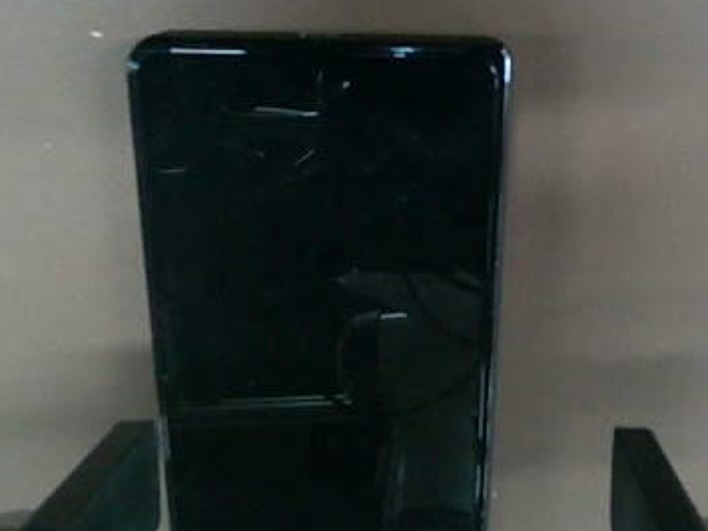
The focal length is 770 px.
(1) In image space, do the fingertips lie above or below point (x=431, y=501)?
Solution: Above.
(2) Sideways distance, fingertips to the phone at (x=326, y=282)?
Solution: Left by 1.2cm.
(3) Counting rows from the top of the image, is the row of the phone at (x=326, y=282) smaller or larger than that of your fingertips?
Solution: Smaller.
